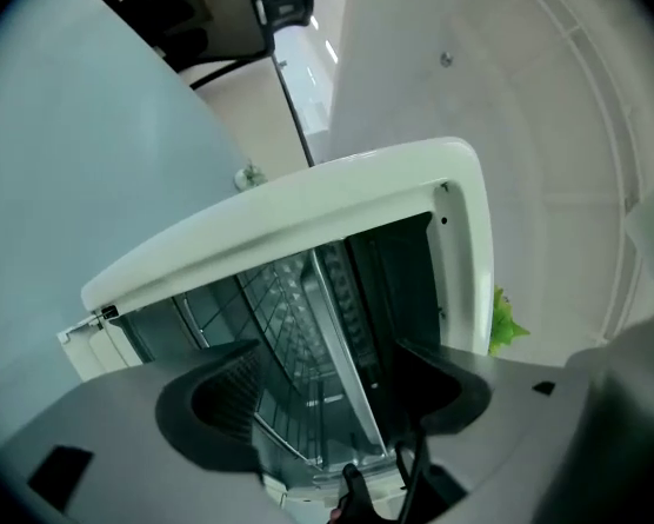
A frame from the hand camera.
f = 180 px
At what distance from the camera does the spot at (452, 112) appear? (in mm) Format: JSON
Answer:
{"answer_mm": 1838}
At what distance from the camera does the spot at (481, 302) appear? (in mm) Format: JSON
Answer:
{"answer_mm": 73}
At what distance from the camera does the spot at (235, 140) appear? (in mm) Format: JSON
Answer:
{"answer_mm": 549}
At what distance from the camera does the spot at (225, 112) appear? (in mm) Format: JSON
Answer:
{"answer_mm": 543}
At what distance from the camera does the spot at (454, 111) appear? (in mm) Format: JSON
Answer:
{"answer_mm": 1793}
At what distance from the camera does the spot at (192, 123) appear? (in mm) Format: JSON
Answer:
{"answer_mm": 272}
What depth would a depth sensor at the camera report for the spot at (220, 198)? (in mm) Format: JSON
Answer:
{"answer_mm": 353}
